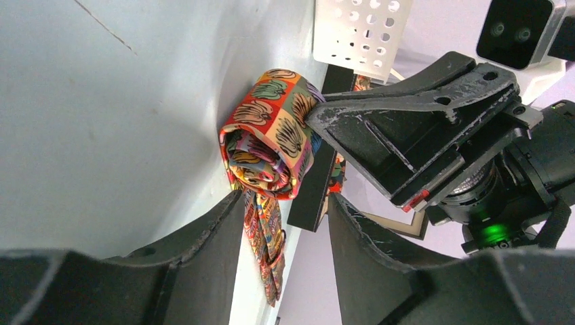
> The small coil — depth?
About 13.3 centimetres
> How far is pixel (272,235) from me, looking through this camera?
About 30.7 centimetres
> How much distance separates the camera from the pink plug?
Not in the image
